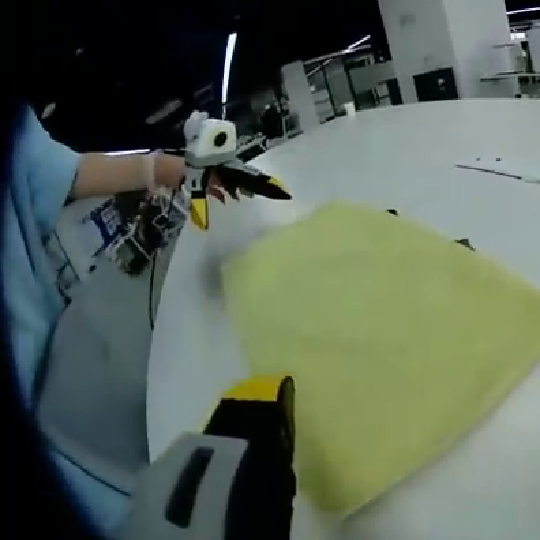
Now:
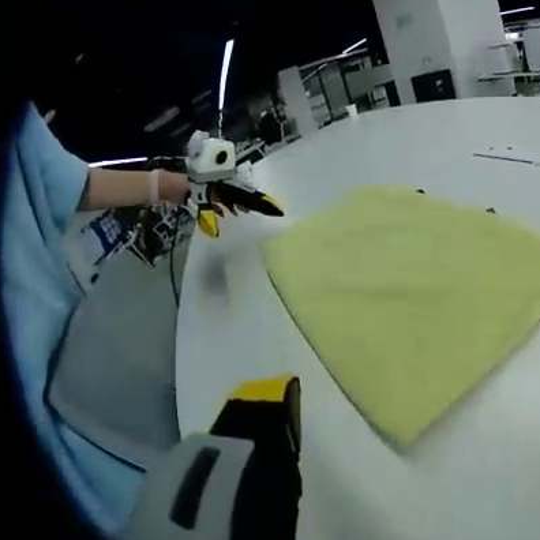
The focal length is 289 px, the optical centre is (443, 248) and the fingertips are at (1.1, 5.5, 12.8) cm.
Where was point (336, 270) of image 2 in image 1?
[292, 305]
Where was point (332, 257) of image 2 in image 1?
[291, 287]
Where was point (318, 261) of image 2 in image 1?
[278, 290]
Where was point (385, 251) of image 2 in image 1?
[344, 287]
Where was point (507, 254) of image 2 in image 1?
[476, 304]
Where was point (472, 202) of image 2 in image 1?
[448, 229]
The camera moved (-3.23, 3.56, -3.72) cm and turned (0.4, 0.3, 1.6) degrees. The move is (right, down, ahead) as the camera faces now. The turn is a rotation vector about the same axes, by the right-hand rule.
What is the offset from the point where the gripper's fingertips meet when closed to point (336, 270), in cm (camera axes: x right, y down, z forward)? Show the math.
In image 1: (292, 305)
Lens distortion: too large to triangulate
Depth by eye ≈ 28.7 cm
Right of the camera ≈ -11.3 cm
Down from the camera ≈ 2.3 cm
From the fingertips = (right, down, depth) - fingertips = (-11.3, 2.3, 28.7) - (1.1, 5.5, 12.8) = (-12.4, -3.2, 15.9) cm
Would the fingertips close on that exact spot? no
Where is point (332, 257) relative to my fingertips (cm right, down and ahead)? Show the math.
In image 1: (291, 287)
Lens distortion: too large to triangulate
Depth by eye ≈ 31.0 cm
Right of the camera ≈ -12.7 cm
Down from the camera ≈ 1.0 cm
From the fingertips = (right, down, depth) - fingertips = (-12.7, 1.0, 31.0) - (1.1, 5.5, 12.8) = (-13.8, -4.5, 18.2) cm
Would the fingertips close on that exact spot? no
